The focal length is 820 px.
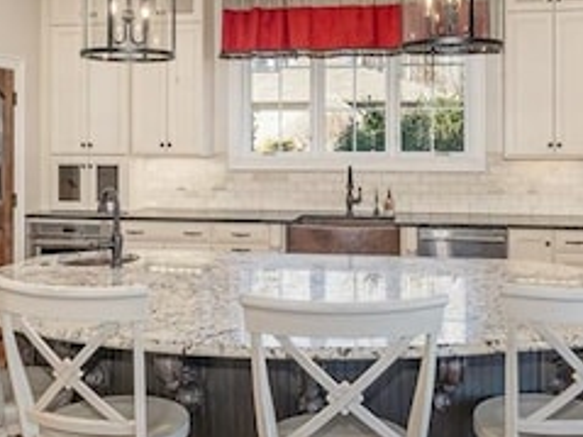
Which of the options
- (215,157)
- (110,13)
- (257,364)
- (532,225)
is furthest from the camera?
(215,157)

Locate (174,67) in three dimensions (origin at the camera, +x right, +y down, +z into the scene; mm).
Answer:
(-867, -1126, 5953)

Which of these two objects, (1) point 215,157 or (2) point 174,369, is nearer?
(2) point 174,369

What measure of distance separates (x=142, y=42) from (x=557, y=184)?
145 inches

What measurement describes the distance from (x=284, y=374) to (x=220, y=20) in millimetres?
4015

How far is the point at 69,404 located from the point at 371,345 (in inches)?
46.3

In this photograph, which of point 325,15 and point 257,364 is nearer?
point 257,364

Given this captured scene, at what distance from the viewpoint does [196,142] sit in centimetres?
598

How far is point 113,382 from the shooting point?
2873 millimetres

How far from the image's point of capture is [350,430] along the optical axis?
238 centimetres

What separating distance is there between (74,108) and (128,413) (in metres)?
4.01

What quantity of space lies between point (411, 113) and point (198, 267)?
9.88 feet

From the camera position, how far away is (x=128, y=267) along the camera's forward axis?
345 cm

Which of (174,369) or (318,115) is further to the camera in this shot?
(318,115)

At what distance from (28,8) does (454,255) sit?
3550 millimetres

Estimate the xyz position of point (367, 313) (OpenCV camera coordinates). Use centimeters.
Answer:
(18, 23, 202)

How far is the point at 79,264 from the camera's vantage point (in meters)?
3.55

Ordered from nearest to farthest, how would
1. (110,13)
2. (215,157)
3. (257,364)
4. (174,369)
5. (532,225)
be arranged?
(257,364) < (174,369) < (110,13) < (532,225) < (215,157)

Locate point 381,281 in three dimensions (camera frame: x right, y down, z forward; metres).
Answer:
(0.35, 0.24, 3.17)

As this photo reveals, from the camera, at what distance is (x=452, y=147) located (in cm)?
599

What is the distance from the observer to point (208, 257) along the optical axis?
12.4 ft

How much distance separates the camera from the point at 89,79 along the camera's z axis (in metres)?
6.09

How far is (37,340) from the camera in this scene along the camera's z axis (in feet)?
7.54
